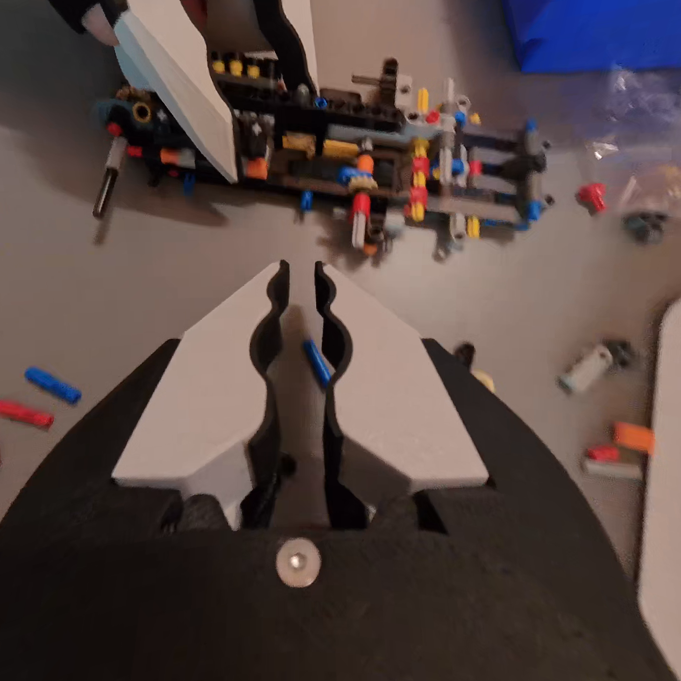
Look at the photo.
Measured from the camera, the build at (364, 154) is 161mm away.
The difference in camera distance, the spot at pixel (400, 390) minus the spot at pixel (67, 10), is -36mm.
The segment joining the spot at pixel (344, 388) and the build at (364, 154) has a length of 122mm.
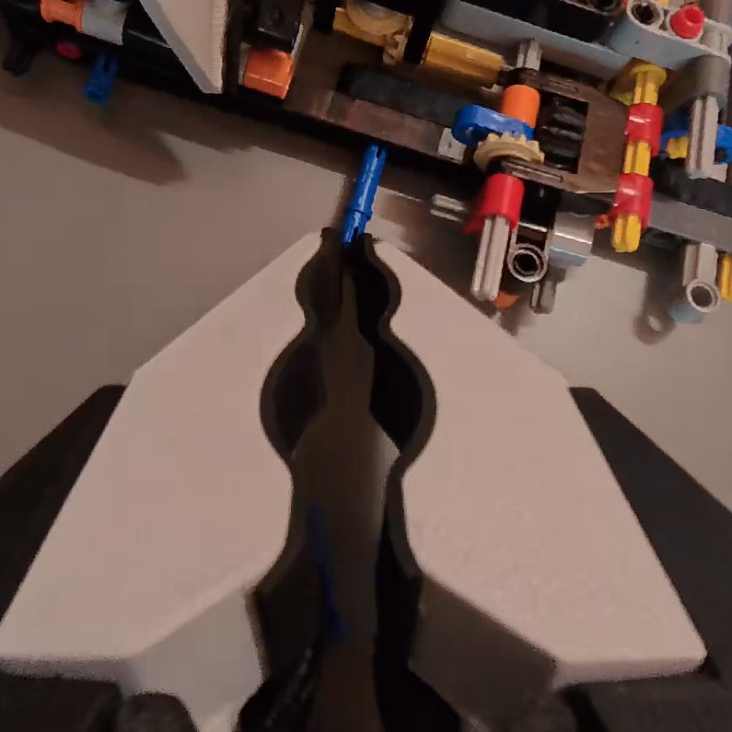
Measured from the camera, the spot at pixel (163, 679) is 66mm away.
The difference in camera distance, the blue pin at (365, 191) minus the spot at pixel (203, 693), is 77mm.
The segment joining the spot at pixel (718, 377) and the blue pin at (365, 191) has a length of 87mm.
